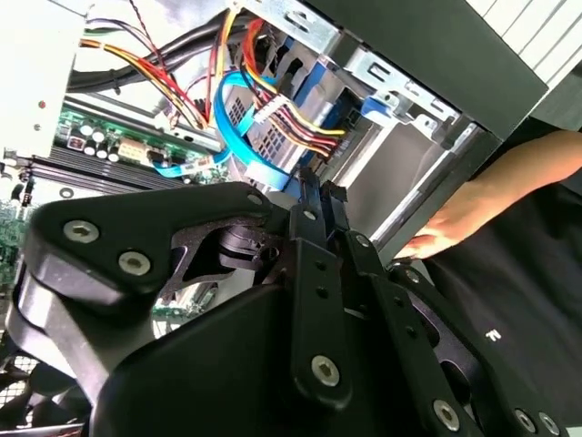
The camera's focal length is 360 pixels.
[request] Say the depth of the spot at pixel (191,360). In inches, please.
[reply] Maybe 2.5 inches.
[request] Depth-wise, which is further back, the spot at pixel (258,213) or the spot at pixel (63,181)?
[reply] The spot at pixel (63,181), it's more distant.
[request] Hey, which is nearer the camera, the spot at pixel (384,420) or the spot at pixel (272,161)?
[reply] Looks like the spot at pixel (384,420).
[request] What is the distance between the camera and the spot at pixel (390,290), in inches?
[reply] Depth: 3.8 inches.
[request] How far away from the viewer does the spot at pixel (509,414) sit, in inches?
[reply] 3.1 inches from the camera.
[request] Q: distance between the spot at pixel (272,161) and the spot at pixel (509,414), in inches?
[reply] ~7.3 inches
